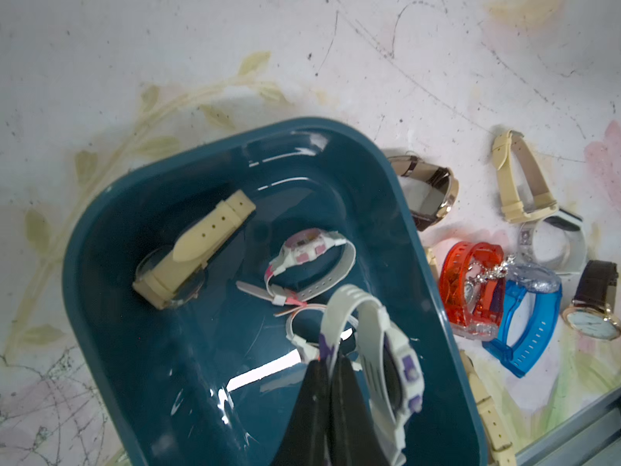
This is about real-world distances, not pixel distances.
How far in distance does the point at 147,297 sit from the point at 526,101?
35.0 centimetres

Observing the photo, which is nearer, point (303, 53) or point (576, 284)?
point (303, 53)

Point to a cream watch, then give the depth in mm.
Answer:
(195, 246), 139 mm

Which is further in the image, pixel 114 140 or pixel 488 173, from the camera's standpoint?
pixel 488 173

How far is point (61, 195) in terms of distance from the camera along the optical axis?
0.566 feet

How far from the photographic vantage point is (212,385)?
0.607 feet

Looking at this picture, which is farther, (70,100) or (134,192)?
(70,100)

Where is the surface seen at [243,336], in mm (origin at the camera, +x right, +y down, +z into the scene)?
(-46, 67, 189)

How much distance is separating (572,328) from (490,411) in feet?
0.488

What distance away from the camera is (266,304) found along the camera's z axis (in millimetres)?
191

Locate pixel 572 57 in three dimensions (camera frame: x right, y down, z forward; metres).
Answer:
(0.276, -0.173, 0.251)

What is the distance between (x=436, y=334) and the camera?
15.5cm

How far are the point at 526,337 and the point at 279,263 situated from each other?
0.808ft

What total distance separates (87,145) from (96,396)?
0.149 m

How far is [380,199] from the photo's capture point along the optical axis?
0.518 ft

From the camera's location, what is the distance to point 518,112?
238mm

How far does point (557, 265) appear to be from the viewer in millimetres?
248

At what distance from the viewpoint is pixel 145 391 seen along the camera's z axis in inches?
5.46
